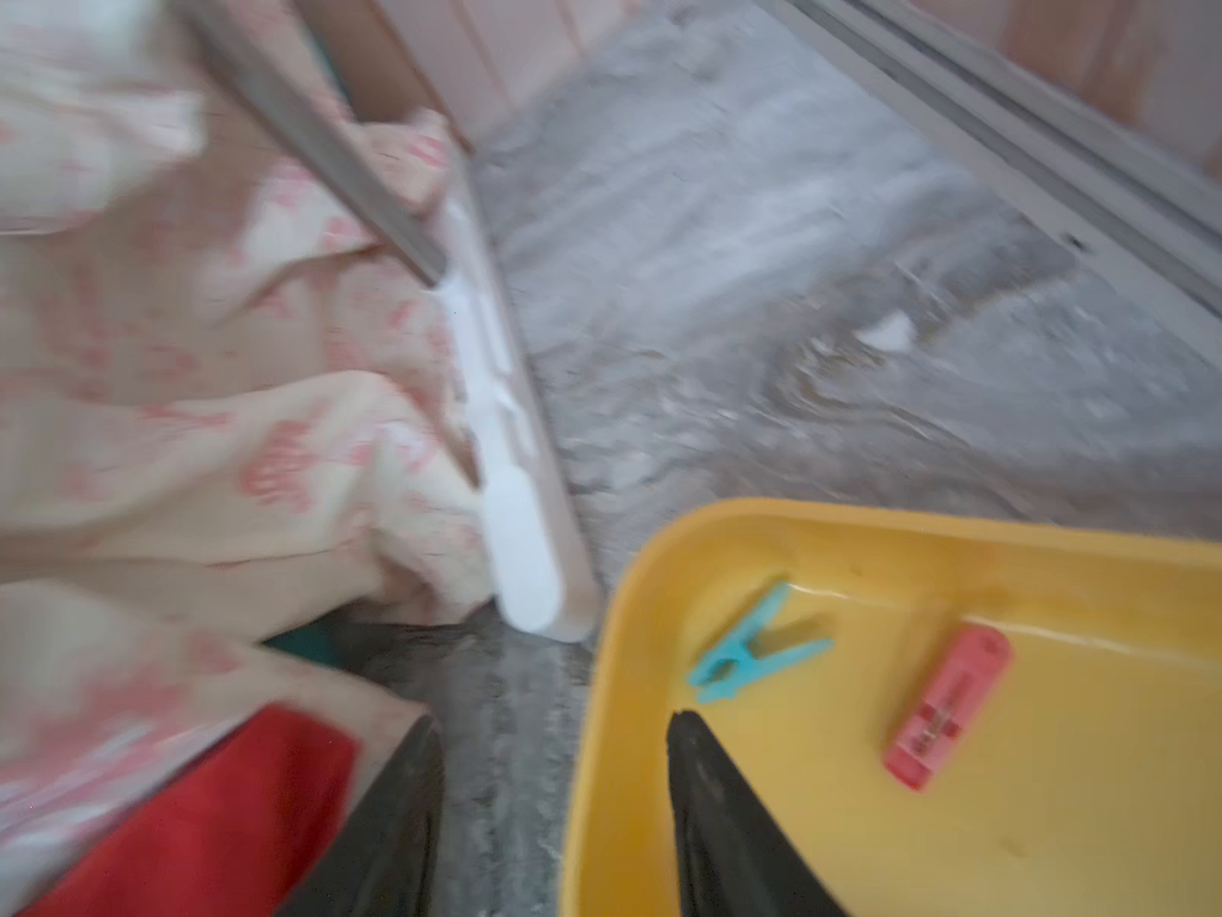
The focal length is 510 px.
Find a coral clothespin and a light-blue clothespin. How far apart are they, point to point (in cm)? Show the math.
Coral clothespin: at (945, 708), depth ≈ 18.0 cm
Light-blue clothespin: at (741, 654), depth ≈ 21.4 cm
Gap across the image ≈ 6.1 cm
Depth gap = 21.4 − 18.0 = 3.4 cm
Distance = √(gap across the image² + depth gap²) = √(6.1² + 3.4²) = 7.0 cm
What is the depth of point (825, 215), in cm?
28.1
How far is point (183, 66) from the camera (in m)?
0.189
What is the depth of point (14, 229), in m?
0.172
